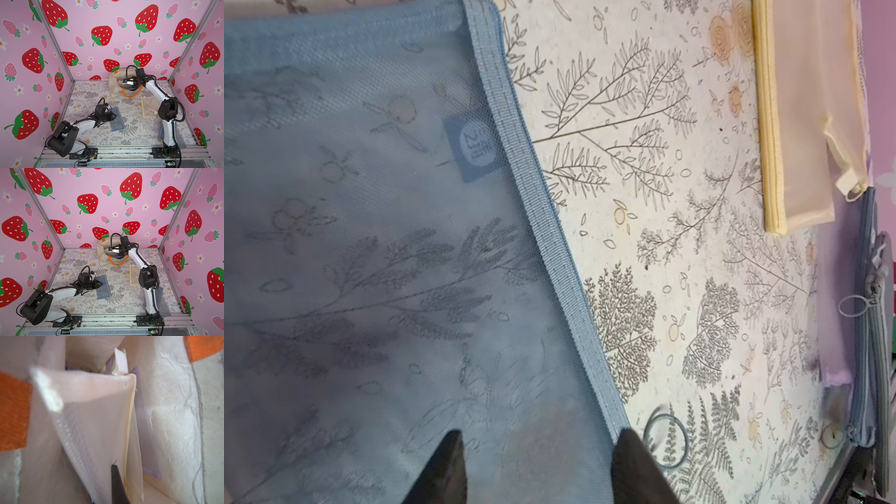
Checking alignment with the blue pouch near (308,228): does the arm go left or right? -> left
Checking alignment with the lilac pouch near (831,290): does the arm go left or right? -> right
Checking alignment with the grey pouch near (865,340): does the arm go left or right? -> right
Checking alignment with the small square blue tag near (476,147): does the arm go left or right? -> left
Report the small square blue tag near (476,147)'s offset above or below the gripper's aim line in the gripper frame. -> up 4.4 cm
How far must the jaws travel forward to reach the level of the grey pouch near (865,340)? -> 21.5 cm
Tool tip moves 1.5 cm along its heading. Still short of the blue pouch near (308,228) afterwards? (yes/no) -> yes
